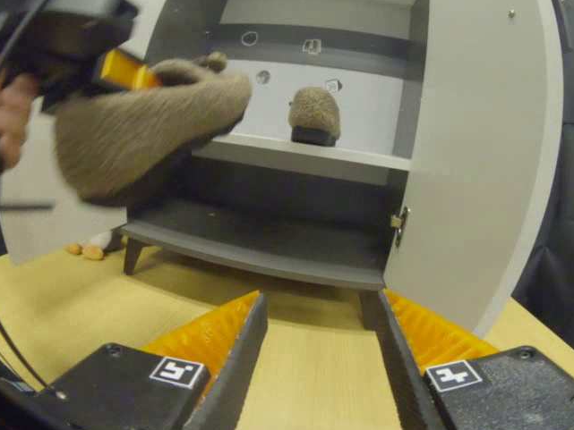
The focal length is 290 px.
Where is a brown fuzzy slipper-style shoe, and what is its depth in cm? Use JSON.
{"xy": [314, 113], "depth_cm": 36.0}
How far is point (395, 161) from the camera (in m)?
0.38
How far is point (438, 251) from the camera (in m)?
0.24
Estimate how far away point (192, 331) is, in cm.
9.7
